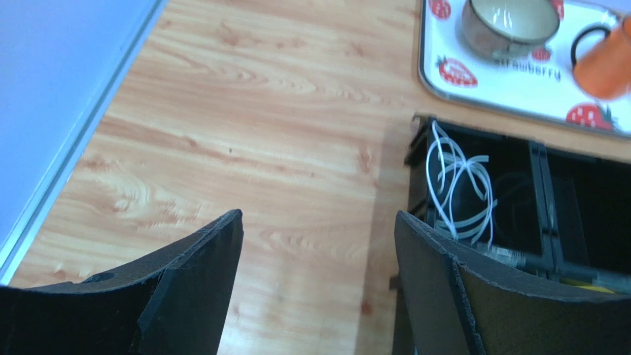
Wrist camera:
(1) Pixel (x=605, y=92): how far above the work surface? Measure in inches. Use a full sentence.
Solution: Measured up from the work surface, pixel (x=605, y=92) is at 0.8 in.
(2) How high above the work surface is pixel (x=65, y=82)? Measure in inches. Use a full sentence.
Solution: Pixel (x=65, y=82) is 1.0 in above the work surface.
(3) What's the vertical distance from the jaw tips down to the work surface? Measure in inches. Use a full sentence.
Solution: The fingertips are 8.1 in off the work surface.
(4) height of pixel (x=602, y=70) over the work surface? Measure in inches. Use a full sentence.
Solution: Pixel (x=602, y=70) is 1.6 in above the work surface.
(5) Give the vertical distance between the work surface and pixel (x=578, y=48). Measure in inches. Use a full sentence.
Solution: Relative to the work surface, the height of pixel (x=578, y=48) is 1.0 in.
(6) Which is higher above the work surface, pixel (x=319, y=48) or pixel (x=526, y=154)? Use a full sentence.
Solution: Of pixel (x=319, y=48) and pixel (x=526, y=154), pixel (x=526, y=154) is higher.
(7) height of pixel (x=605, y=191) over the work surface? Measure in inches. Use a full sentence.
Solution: Measured up from the work surface, pixel (x=605, y=191) is at 1.7 in.
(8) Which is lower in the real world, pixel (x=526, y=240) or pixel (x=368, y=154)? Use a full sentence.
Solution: The one that's lower is pixel (x=368, y=154).
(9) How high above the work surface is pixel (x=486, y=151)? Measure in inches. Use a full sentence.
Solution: Pixel (x=486, y=151) is 0.8 in above the work surface.
